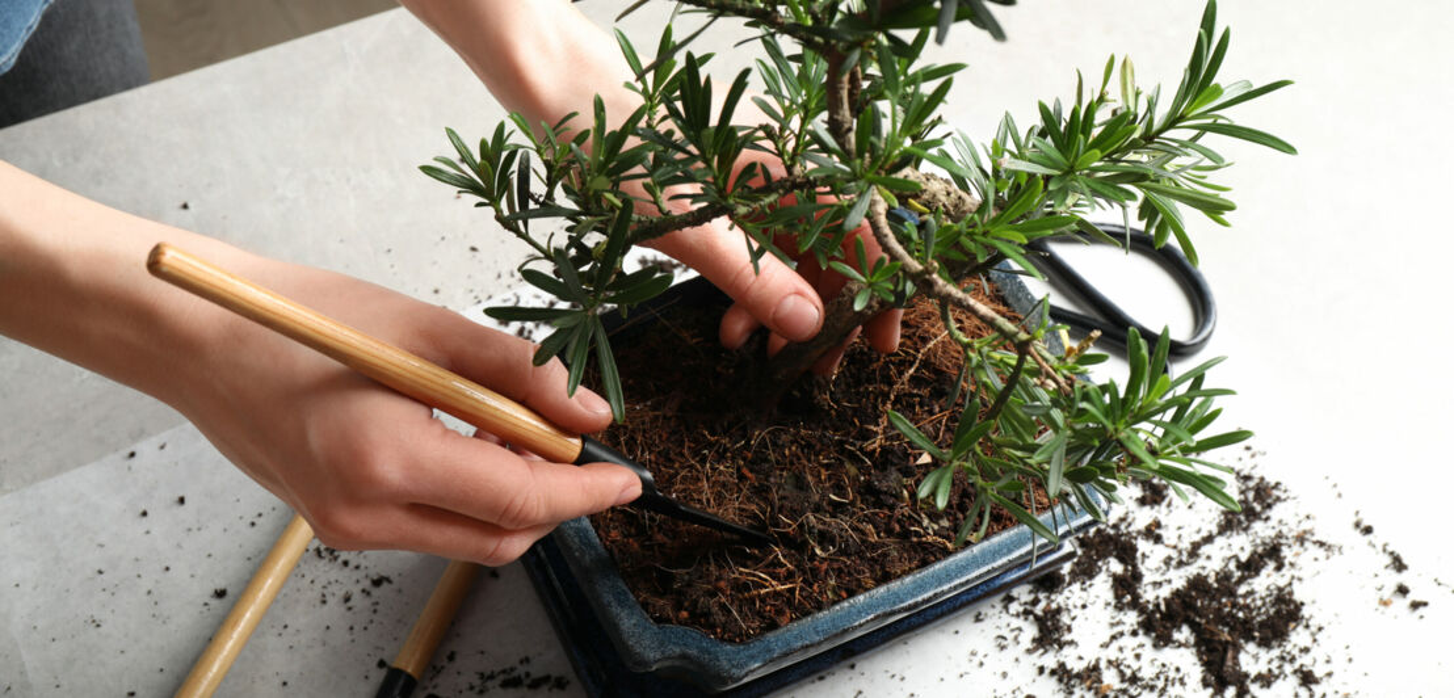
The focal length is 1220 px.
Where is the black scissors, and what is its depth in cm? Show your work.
Pixel: (1114, 311)
Endpoints: (1032, 263), (1215, 312)
Apparent span = √((1215 - 1032)² + (312 - 263)²) = 189 px
Real span ≈ 7.5 cm
Distance = focal length × real span / apparent span = 1220 × 7.5 / 189 = 48.4 cm
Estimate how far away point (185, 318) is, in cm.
30.7
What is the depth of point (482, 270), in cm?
50.5
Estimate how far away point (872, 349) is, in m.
0.392
